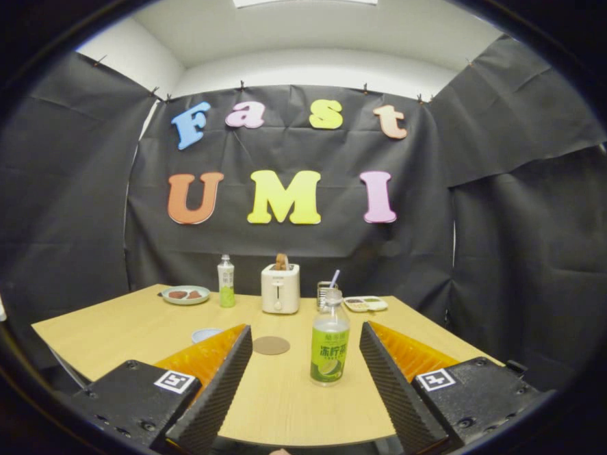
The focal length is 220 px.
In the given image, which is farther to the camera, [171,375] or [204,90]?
[204,90]

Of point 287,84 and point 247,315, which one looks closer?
point 247,315

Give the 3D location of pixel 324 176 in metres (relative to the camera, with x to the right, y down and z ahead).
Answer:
(0.097, -0.279, 1.031)

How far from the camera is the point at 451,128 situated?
2.982ft

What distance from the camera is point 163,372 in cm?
5.9

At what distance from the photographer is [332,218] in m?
0.990

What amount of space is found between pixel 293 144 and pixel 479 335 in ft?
4.607

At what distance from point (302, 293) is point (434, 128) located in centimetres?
132.3

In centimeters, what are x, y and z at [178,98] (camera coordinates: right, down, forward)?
(-87.0, -104.9, 107.0)

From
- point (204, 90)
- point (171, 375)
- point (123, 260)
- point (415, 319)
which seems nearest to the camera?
point (171, 375)

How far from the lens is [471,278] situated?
2.574ft

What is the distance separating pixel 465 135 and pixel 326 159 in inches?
31.08

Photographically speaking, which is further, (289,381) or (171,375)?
(289,381)

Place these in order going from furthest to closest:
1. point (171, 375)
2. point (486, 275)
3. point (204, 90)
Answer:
point (204, 90)
point (486, 275)
point (171, 375)

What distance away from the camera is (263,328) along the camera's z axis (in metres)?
0.539

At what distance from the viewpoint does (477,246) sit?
783 mm

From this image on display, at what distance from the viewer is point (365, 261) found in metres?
0.963

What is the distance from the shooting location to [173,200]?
0.976 meters

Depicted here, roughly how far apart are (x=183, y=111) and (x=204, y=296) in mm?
1278

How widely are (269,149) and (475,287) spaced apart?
126.0 centimetres

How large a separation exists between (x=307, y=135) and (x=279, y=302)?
918 millimetres

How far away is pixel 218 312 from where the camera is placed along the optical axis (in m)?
0.634

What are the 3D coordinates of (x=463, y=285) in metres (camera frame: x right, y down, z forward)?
(0.782, 0.314, 0.827)
